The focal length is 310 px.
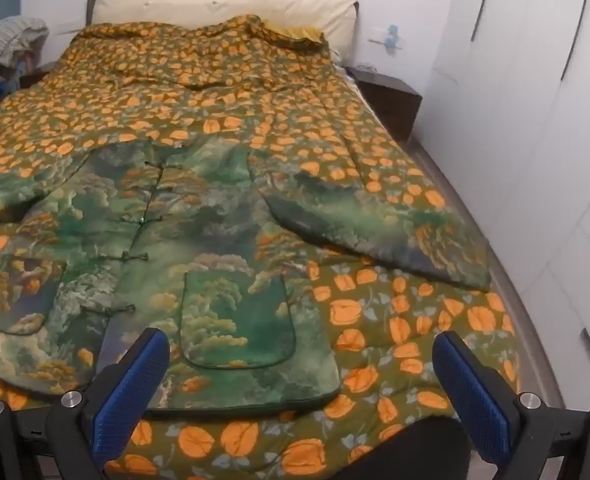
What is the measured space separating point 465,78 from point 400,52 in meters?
0.52

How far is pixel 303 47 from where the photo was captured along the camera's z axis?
1.42 m

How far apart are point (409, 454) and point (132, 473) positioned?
28.4 cm

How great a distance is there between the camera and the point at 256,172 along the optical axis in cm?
59.5

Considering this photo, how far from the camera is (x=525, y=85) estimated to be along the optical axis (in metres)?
0.99

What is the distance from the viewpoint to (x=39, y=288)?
1.071 feet

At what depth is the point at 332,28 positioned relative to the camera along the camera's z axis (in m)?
1.49

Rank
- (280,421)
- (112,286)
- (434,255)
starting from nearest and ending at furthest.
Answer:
(280,421) → (112,286) → (434,255)

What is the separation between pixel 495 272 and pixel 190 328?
1.35m

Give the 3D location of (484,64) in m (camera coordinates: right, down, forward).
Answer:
(1.003, -0.940, 1.262)

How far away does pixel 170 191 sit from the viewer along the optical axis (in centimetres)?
54.4

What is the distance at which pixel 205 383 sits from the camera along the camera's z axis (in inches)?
11.39

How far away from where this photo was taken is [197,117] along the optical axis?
33.29 inches

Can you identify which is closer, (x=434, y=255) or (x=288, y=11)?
(x=434, y=255)

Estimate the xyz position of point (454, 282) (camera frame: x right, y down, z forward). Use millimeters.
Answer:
(258, 69, 462)

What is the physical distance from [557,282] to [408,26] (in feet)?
5.70

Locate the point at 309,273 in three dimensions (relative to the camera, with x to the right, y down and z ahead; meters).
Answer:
(0.020, 0.048, 0.448)

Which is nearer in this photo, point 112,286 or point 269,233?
point 112,286

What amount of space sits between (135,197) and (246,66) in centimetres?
103.2

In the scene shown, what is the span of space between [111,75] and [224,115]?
802mm

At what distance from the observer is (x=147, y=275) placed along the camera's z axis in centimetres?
38.4

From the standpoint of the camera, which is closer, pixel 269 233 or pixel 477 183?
pixel 269 233

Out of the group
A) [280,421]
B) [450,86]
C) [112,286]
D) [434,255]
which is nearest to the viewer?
[280,421]
